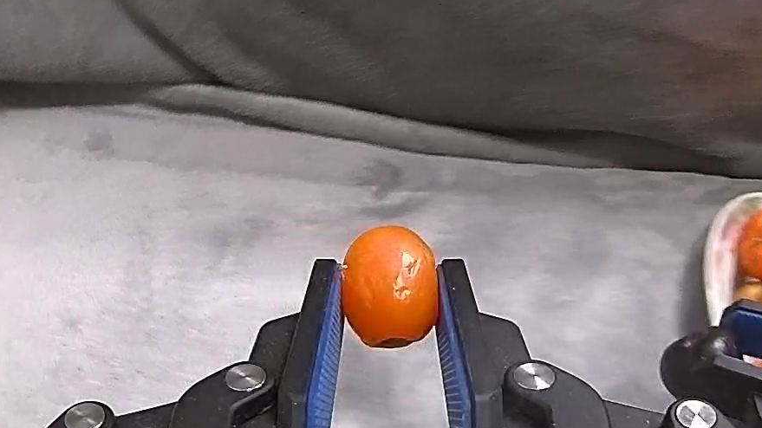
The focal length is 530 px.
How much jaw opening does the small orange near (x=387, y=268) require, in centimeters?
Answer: 2.1 cm
